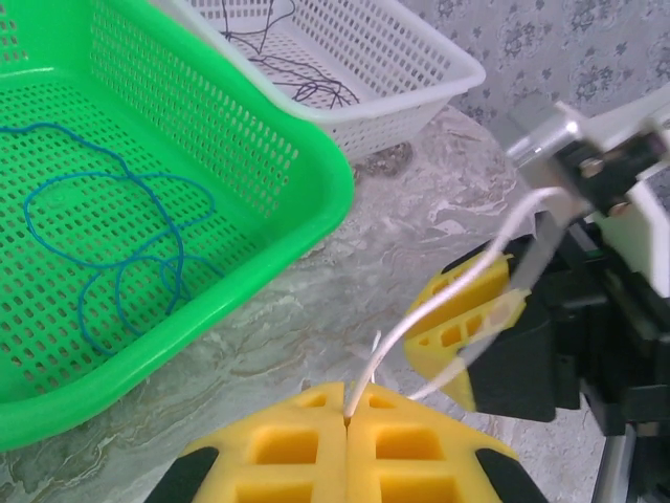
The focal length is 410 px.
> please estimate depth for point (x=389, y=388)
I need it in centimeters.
roughly 29.3cm
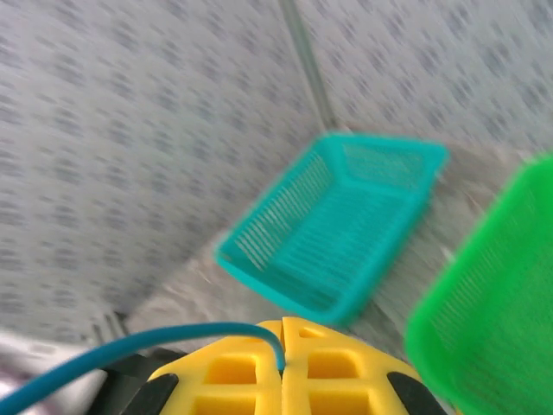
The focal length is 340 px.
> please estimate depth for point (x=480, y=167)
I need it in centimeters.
roughly 60.6cm
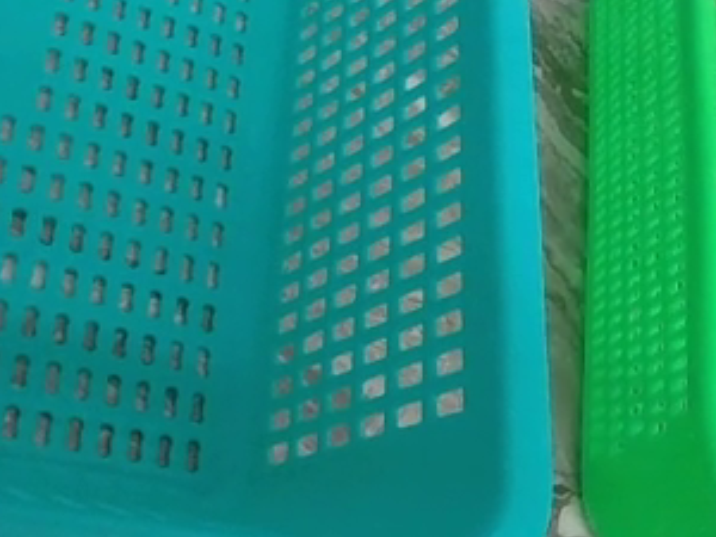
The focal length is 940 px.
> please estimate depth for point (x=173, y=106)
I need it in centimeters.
roughly 32.2cm
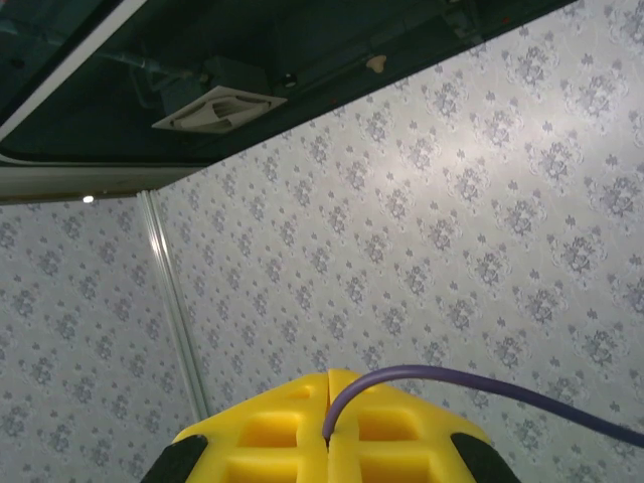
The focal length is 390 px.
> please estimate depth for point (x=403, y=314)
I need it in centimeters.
roughly 66.8cm
